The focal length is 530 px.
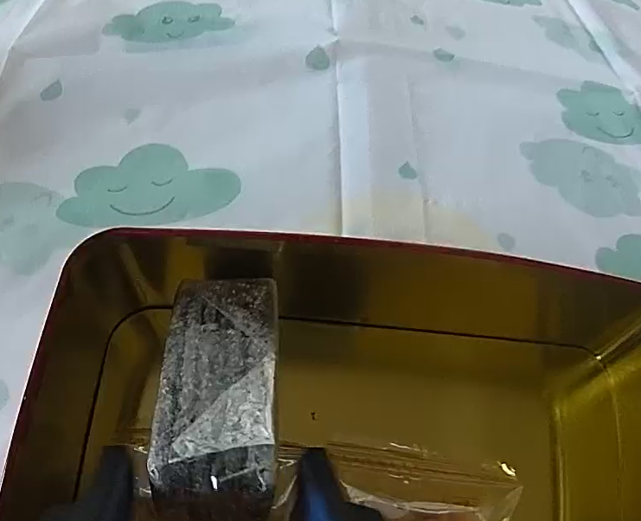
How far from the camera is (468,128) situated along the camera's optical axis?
0.23 meters

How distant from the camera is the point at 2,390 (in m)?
0.15

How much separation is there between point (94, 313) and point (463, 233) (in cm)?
13.3

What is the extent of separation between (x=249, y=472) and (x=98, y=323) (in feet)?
0.21

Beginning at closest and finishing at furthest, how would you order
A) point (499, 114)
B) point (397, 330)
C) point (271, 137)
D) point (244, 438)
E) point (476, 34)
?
point (244, 438), point (397, 330), point (271, 137), point (499, 114), point (476, 34)

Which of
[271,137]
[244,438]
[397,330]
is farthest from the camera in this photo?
[271,137]

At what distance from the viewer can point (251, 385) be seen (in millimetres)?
112

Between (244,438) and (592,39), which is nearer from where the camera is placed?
(244,438)

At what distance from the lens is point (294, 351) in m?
0.16

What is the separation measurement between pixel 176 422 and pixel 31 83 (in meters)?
0.21

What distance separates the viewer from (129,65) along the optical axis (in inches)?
9.27

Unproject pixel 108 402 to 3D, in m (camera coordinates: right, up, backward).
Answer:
(-0.062, -0.041, -0.144)

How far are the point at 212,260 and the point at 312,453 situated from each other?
0.05 m

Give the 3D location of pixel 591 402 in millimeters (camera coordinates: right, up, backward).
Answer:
(97, -45, -165)

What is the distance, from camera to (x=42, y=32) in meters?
0.25

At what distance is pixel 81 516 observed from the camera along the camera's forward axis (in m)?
0.08

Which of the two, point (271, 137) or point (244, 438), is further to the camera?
point (271, 137)

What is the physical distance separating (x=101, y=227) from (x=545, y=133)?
0.20 m

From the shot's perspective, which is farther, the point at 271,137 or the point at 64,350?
the point at 271,137

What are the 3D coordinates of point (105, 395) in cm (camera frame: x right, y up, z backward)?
(-6.2, -3.9, -14.1)

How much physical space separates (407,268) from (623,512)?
10.9 centimetres

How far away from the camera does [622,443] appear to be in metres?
0.15

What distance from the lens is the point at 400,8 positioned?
27.4 centimetres
